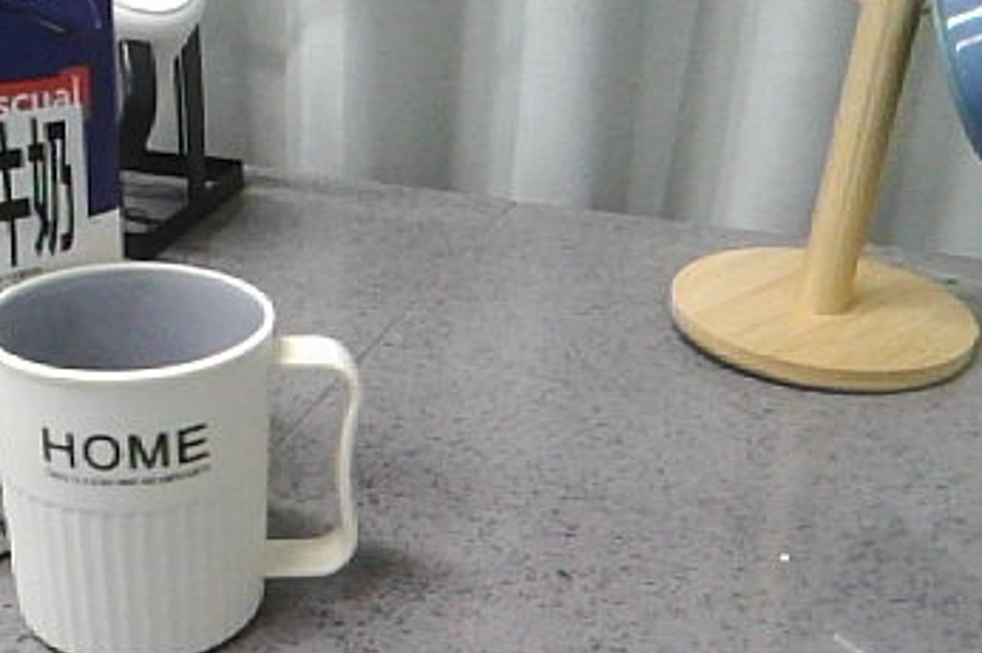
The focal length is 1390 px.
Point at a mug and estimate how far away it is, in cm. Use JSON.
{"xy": [137, 560], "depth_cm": 38.5}
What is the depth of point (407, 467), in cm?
51.2
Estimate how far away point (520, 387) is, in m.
0.57
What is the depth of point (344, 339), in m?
0.61
